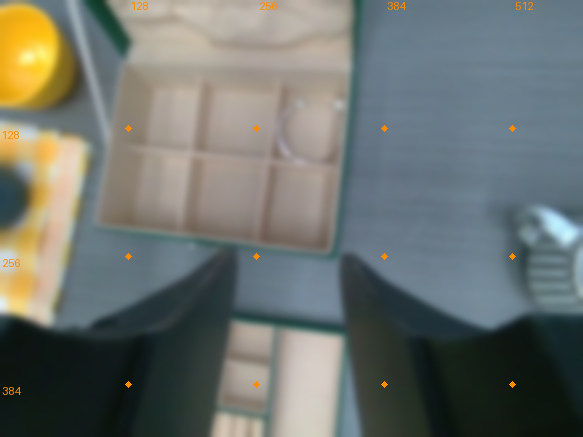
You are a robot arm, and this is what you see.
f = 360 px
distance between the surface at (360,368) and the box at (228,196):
29.3 centimetres
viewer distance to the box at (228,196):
37.6 centimetres
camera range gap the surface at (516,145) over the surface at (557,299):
6.8 centimetres
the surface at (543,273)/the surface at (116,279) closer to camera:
the surface at (543,273)
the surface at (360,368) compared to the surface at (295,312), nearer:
the surface at (360,368)
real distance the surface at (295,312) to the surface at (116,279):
20.1 centimetres
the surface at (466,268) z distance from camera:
34.0 centimetres
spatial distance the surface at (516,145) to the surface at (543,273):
13.0 centimetres
